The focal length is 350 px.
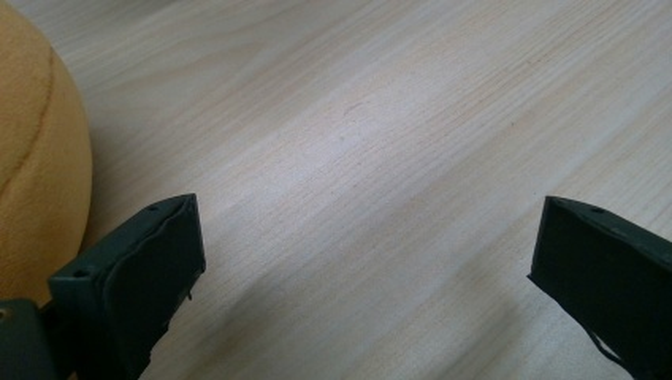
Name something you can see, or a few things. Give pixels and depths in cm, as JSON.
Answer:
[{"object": "ball", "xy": [30, 159], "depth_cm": 8.1}]

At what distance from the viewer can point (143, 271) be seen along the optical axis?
0.216ft

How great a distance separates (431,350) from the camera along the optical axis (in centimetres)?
10.0

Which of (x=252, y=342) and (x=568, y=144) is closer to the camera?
(x=252, y=342)

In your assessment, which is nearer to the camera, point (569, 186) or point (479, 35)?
point (569, 186)

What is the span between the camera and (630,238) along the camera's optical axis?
64 millimetres

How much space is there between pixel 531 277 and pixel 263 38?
15.0cm

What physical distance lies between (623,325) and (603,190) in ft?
0.233

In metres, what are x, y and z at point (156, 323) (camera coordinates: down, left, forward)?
(0.027, 0.036, 0.069)

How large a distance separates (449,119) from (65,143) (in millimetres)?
127

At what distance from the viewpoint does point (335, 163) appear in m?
0.131

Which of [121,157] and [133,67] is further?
[133,67]

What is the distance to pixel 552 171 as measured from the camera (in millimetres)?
124

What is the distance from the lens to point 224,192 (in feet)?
0.423

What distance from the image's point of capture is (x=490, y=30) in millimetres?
159

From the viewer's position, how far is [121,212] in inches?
5.02

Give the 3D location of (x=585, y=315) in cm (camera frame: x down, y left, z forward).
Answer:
(2.7, -5.4, 7.3)
